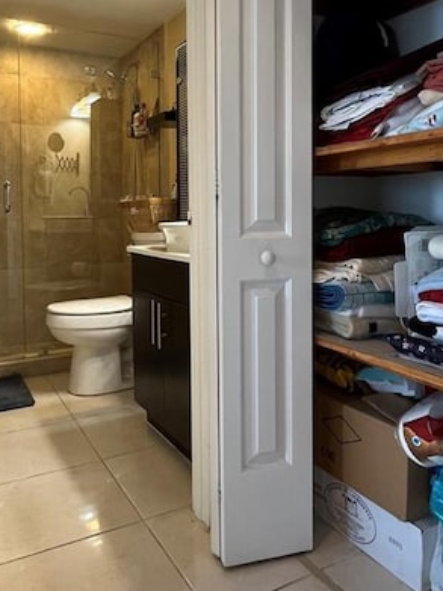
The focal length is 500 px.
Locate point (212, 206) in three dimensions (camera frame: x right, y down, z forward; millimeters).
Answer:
(-27, -277, 1459)

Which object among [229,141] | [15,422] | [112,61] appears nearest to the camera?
[229,141]

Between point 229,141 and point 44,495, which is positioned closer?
point 229,141

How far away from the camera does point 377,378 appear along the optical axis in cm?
161

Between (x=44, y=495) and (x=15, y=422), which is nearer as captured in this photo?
(x=44, y=495)

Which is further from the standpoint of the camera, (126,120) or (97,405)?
(126,120)

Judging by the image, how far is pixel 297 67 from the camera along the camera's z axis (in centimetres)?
136

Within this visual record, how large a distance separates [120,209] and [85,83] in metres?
0.94

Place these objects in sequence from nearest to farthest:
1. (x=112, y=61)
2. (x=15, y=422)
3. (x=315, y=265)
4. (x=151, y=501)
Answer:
(x=315, y=265) → (x=151, y=501) → (x=15, y=422) → (x=112, y=61)

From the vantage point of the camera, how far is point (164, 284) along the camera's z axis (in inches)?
83.3

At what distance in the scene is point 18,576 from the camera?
1.54 meters

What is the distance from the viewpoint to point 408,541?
1.48m

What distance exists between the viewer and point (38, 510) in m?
1.86

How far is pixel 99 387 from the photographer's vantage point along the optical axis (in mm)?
2987

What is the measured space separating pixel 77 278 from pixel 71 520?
2183mm

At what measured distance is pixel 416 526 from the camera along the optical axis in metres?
1.46

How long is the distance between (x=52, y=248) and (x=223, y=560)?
266cm

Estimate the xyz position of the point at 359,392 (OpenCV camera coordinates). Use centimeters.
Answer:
(45, 29, 168)

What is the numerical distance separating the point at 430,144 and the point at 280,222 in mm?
452

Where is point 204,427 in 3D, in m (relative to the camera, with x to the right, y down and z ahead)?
(-0.05, 0.40, 1.69)

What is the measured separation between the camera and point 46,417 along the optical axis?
268 centimetres

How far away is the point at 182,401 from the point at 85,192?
2.15 metres

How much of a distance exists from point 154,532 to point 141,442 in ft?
2.24
